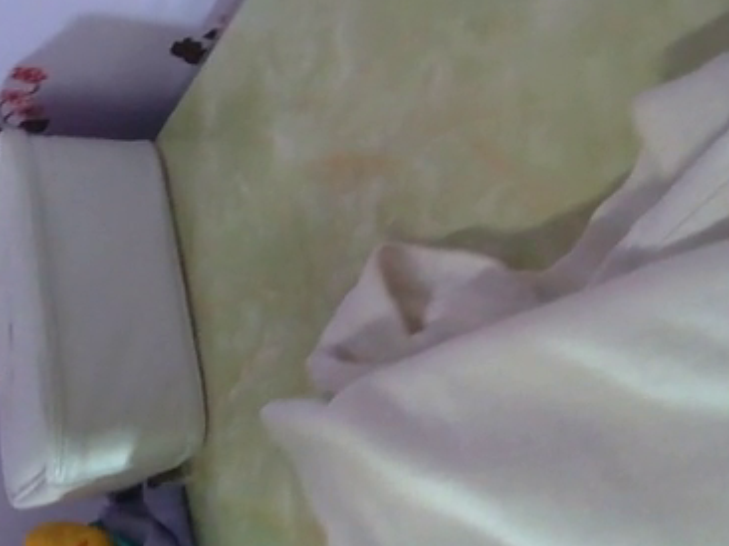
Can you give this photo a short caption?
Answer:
Pale cloth on a mottled green surface
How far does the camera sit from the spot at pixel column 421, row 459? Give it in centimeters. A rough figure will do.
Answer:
22
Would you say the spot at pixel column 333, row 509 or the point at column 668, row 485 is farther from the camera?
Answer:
spot at pixel column 333, row 509
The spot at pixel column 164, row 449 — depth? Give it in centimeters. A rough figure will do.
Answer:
49
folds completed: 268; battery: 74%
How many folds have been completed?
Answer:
268 folds
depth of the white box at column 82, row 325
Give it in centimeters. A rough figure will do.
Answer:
47
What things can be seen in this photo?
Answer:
A pale crumpled cloth, a white padded object, a mottled green surface, part of a floral pattern, and a bit of something orange-yellow.
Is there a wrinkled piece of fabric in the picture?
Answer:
Yes, there is.
